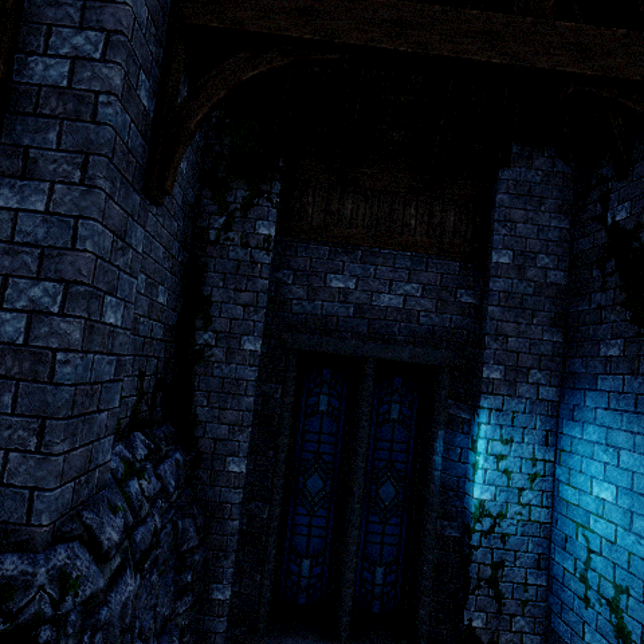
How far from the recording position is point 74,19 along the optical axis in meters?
2.46

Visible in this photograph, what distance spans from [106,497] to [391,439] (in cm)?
397

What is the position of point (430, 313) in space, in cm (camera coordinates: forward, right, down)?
(583, 143, -10)

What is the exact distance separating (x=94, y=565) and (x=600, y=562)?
16.4 ft

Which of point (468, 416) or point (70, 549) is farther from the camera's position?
point (468, 416)

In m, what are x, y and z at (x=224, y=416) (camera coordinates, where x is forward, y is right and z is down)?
(5.20, -1.21, 1.17)

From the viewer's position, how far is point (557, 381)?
18.3ft

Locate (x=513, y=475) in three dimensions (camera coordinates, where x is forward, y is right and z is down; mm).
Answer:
(5410, 2346, 1912)

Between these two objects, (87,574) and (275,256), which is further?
(275,256)

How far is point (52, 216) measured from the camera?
2.33 meters

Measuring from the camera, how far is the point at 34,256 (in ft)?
7.56

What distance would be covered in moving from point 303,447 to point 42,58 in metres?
4.93

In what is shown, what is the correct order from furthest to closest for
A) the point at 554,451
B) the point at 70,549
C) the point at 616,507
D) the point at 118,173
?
the point at 554,451, the point at 616,507, the point at 118,173, the point at 70,549

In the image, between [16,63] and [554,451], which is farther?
[554,451]

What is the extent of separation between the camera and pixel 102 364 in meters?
2.64

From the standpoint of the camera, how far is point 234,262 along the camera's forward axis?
5.41m

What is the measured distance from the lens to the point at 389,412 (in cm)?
601

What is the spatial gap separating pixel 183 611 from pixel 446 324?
464cm

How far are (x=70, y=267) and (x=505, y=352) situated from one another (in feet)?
16.3

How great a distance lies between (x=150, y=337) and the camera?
4384 millimetres

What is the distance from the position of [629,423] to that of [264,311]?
4.14 m

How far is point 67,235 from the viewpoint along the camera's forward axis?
2.33 m

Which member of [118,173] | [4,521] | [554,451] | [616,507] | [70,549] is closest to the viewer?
[4,521]
